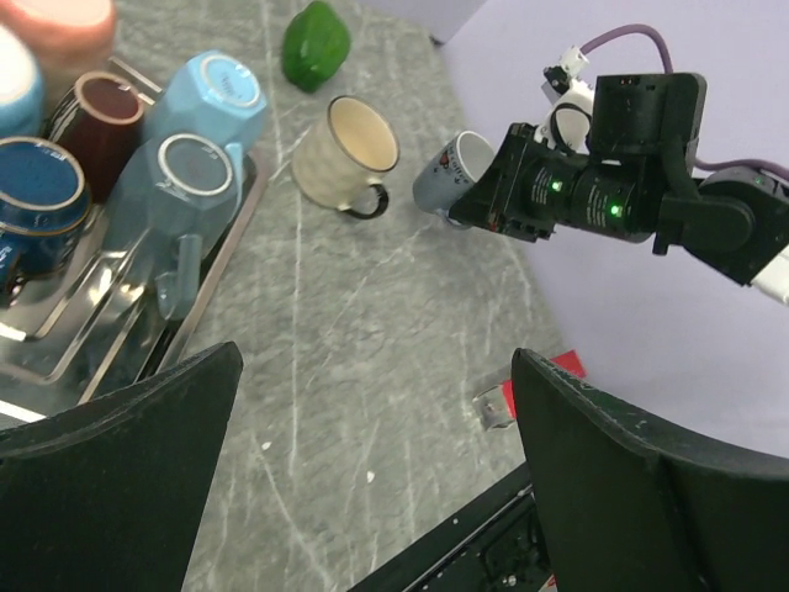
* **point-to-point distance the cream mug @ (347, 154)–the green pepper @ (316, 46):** 17.6 cm
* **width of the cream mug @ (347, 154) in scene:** 8.7 cm
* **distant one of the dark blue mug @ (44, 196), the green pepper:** the green pepper
